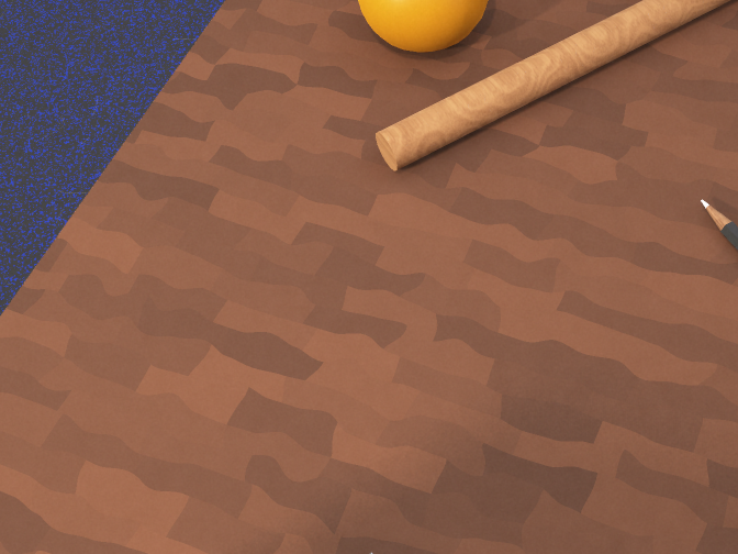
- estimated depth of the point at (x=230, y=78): 26.0 inches
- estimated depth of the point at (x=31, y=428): 21.1 inches
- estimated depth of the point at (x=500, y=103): 23.6 inches
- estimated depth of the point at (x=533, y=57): 24.0 inches
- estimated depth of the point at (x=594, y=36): 24.1 inches
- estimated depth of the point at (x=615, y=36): 24.2 inches
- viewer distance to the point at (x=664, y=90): 24.3 inches
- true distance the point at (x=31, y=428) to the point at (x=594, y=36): 15.2 inches
